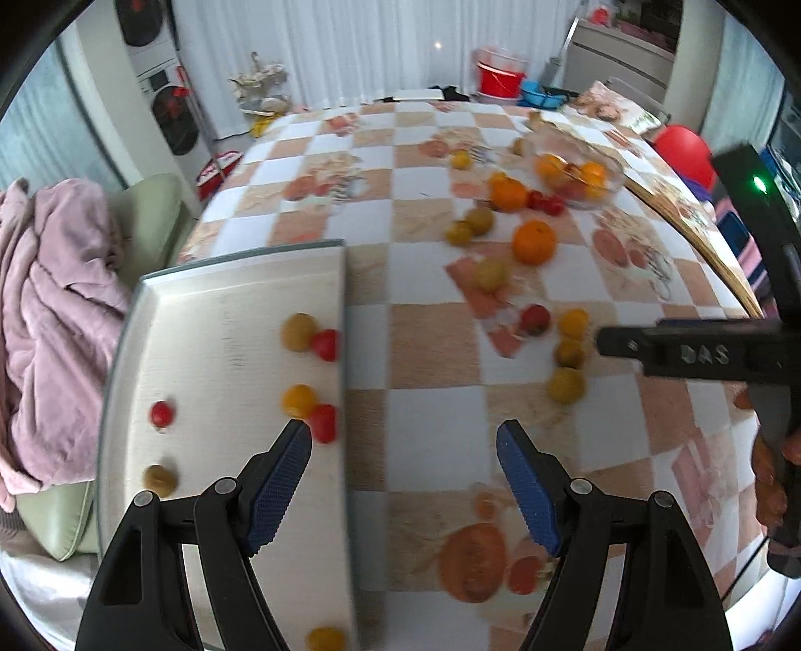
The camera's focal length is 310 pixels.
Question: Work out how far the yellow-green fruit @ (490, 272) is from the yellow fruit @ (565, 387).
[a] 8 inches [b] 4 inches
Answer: [b] 4 inches

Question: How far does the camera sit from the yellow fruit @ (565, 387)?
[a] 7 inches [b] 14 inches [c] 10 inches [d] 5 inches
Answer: [a] 7 inches

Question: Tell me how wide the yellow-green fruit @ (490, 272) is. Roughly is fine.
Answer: 1 inch

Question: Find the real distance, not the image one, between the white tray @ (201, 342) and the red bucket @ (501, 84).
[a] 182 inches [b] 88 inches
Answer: [b] 88 inches

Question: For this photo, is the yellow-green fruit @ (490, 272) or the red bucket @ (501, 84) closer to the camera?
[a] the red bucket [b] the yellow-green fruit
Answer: [b] the yellow-green fruit

